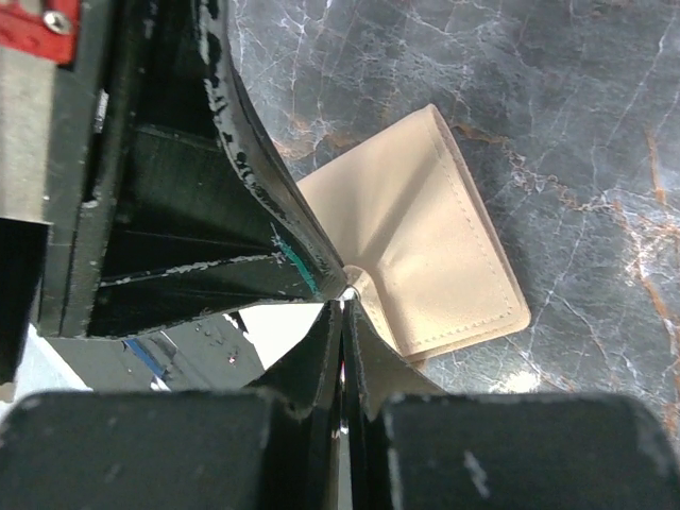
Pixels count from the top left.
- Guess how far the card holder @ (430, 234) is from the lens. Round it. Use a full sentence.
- The card holder @ (430, 234) has a depth from the camera of 0.15 m.
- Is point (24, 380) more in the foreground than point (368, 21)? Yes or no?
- no
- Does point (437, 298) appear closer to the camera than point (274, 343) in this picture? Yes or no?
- yes
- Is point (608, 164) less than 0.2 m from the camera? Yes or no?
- yes
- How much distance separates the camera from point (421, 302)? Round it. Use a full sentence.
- From where the picture was taken, point (421, 302) is about 0.15 m away.
